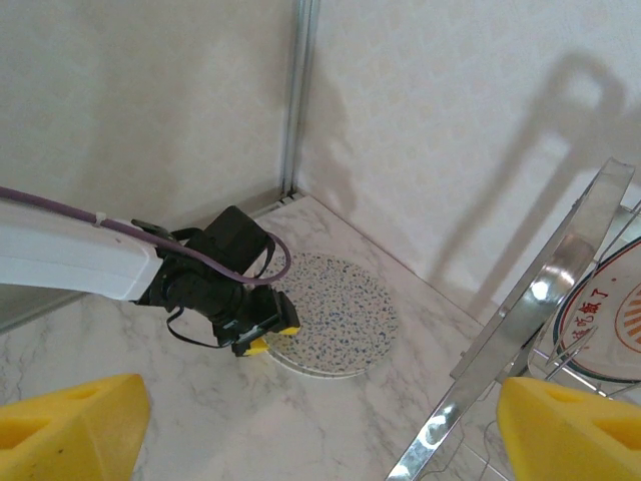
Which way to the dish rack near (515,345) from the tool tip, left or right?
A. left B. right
B

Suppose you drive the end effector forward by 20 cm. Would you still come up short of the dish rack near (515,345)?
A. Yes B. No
B

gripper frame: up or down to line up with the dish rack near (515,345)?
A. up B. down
B

